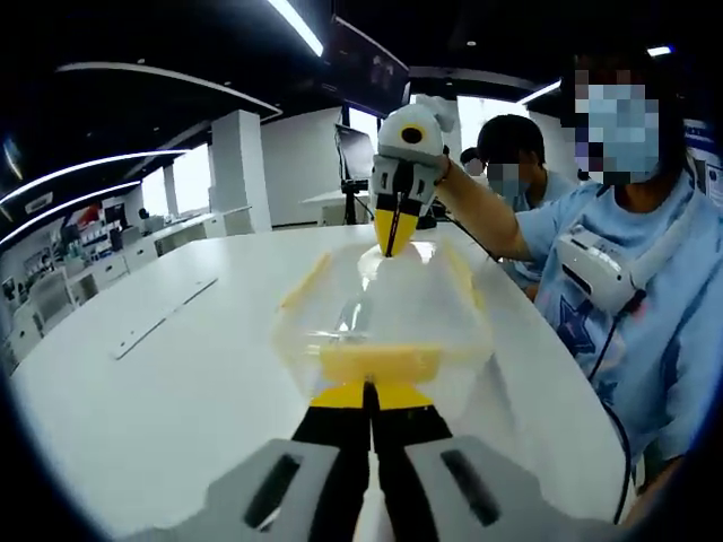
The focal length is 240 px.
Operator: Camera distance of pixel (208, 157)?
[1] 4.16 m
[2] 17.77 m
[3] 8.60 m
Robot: [1]
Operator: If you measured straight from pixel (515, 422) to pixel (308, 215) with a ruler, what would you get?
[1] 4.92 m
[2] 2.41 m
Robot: [1]
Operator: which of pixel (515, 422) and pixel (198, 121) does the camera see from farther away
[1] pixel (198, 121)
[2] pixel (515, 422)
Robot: [1]
